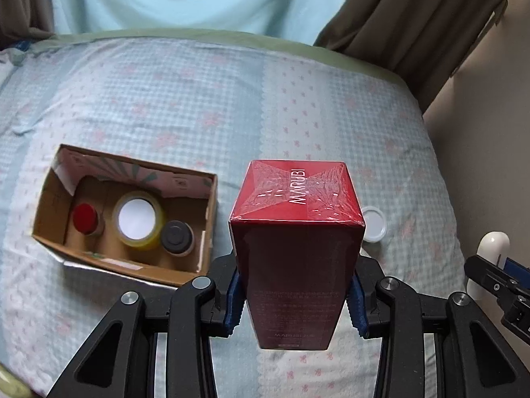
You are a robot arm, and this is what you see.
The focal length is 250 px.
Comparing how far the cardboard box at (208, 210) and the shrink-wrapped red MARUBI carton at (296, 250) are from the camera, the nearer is the shrink-wrapped red MARUBI carton.
